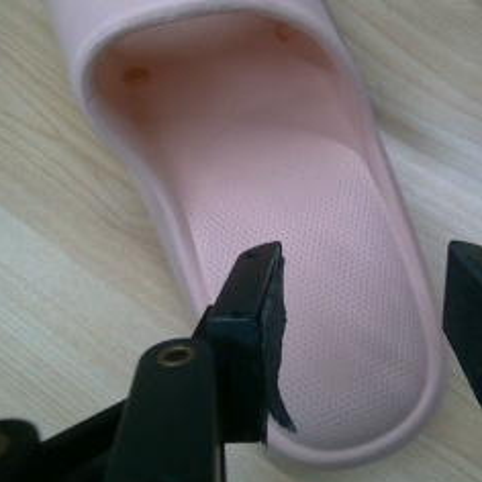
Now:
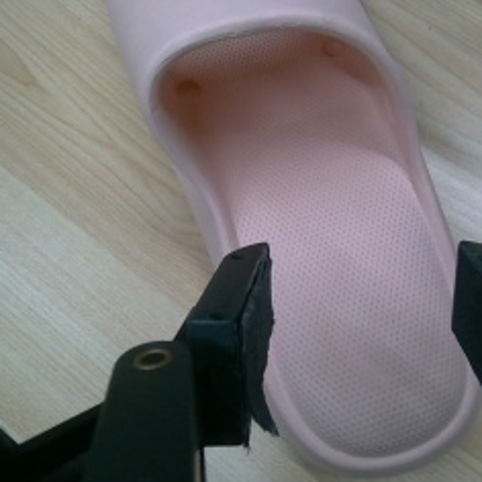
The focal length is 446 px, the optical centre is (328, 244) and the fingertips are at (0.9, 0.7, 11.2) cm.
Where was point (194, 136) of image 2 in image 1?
[140, 126]
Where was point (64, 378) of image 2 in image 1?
[18, 383]
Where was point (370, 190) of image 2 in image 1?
[327, 179]
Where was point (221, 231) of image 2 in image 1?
[173, 225]
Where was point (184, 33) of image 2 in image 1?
[115, 18]
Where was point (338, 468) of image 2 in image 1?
[306, 463]
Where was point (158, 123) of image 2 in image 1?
[94, 112]
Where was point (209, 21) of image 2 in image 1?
[141, 4]
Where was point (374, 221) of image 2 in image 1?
[332, 211]
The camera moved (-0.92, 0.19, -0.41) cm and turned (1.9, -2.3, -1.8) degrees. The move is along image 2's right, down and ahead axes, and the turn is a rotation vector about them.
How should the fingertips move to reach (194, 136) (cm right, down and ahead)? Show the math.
Same point in image 1: (140, 126)
Lens distortion: small
With the camera's turn undone = (140, 126) rotated by (-1.9, 2.3, 1.8) degrees = (166, 138)
Parallax in x = 166 - 194 = -28 px
Pixels from centre = 166 - 328 = -162 px
Depth = (focal length * move right - pixels from centre * move ahead) / parallax = (446 * (-0.92) - (-162) * (-0.41)) / (-28) = (-410.32 - 66.42) / (-28) = -476.74 / (-28) = 17.0 cm
Right of the camera = (x - centre x) * depth / focal length = (194 - 328) * 17.0 / 446 = -5.1 cm
Down from the camera = (y - centre y) * depth / focal length = (136 - 244) * 17.0 / 446 = -4.1 cm
From the fingertips = (right, down, depth) - fingertips = (-5.1, -4.1, 17.0) - (0.9, 0.7, 11.2) = (-6.0, -4.8, 5.8) cm
Is that point where the fingertips would close? no
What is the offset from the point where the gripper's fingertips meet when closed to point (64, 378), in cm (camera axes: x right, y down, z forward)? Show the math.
Same point in image 1: (18, 383)
Lens distortion: small
With the camera's turn undone = (18, 383) rotated by (-1.9, 2.3, 1.8) degrees = (36, 386)
Parallax in x = 36 - 64 = -28 px
Pixels from centre = 36 - 328 = -292 px
Depth = (focal length * move right - pixels from centre * move ahead) / parallax = (446 * (-0.92) - (-292) * (-0.41)) / (-28) = (-410.32 - 119.72) / (-28) = -530.04 / (-28) = 18.9 cm
Right of the camera ~ -11.3 cm
Down from the camera ~ 5.8 cm
From the fingertips = (right, down, depth) - fingertips = (-11.3, 5.8, 18.9) - (0.9, 0.7, 11.2) = (-12.2, 5.1, 7.7) cm
Is that point where the fingertips would close? no
